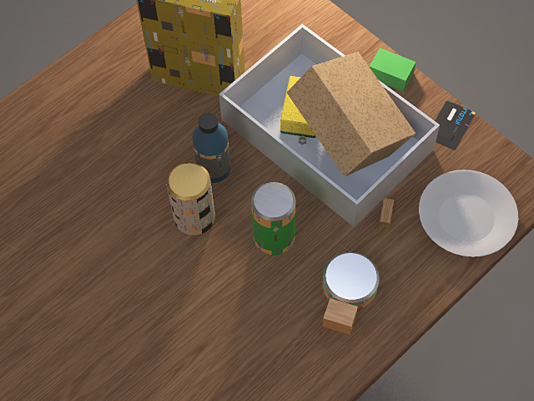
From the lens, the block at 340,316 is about 5 ft away.
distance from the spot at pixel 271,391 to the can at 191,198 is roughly 1 ft
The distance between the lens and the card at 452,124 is 5 ft.
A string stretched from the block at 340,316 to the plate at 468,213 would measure 1 ft.
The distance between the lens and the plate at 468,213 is 5 ft.
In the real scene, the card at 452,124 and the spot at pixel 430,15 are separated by 3 ft, point to point.
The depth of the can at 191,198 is 5 ft.
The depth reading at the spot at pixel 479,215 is 5 ft.
